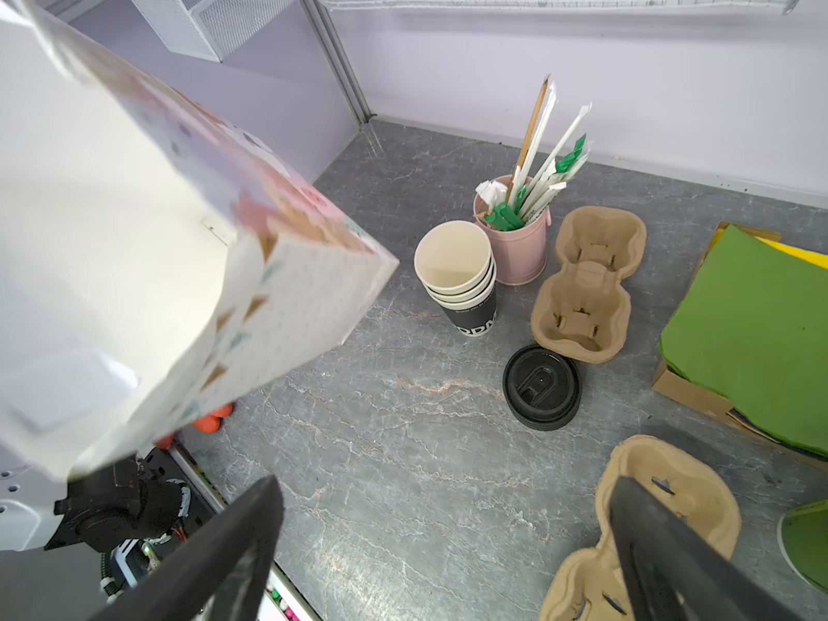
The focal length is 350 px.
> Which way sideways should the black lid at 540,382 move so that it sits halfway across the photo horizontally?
Left.
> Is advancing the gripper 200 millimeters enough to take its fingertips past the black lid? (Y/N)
N.
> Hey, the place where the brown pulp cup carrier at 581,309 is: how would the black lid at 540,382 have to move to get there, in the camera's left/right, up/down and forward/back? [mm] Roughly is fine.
70 millimeters right, then 77 millimeters up, then 57 millimeters forward.
